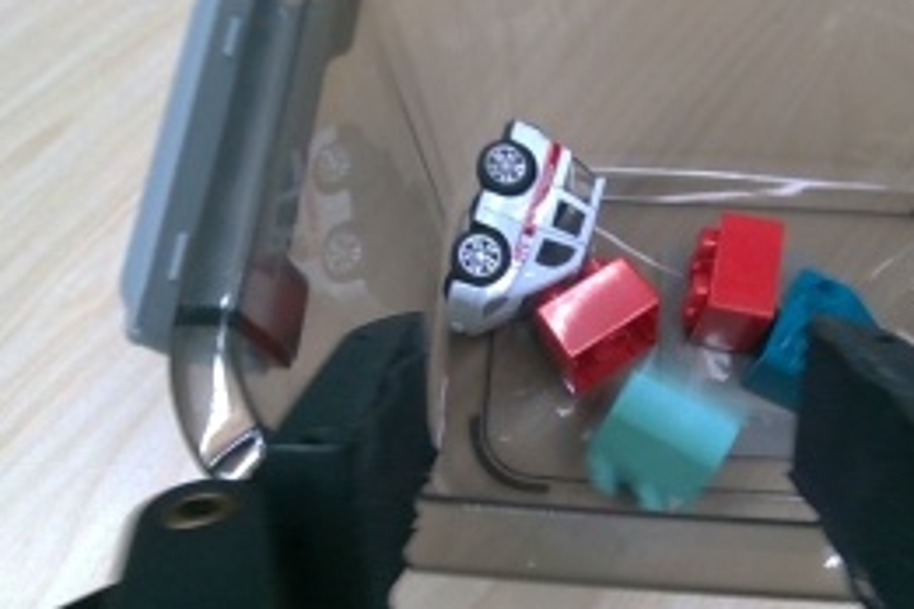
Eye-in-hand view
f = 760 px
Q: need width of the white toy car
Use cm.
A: 3.5
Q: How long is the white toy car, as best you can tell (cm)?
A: 5.7
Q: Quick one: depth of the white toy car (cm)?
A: 21.8
